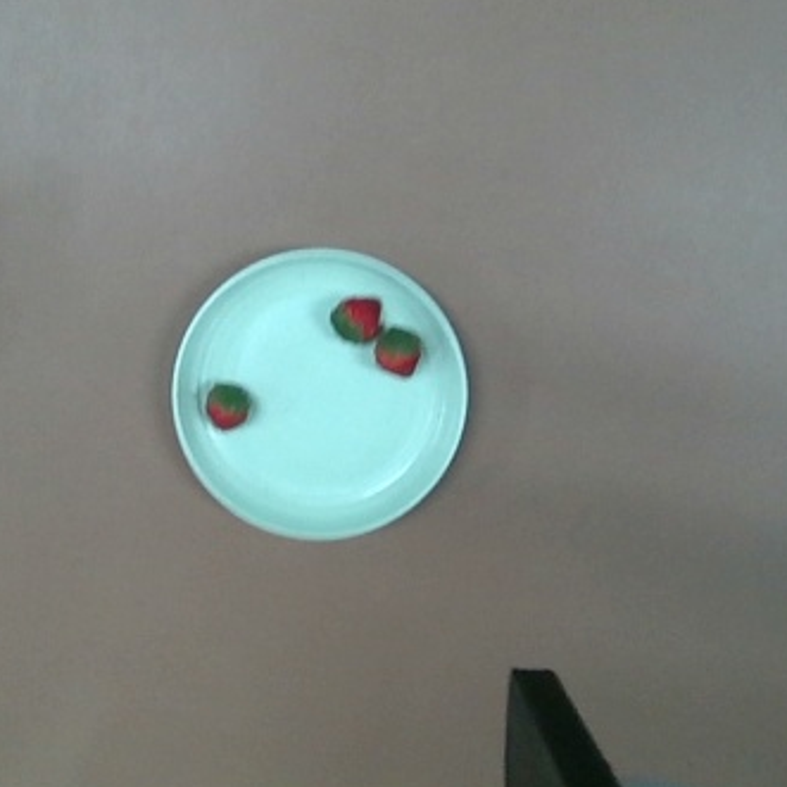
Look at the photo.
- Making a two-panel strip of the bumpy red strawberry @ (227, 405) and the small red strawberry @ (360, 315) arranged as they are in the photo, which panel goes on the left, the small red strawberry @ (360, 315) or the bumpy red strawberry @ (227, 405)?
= the bumpy red strawberry
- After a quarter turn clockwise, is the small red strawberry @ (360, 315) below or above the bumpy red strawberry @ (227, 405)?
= below
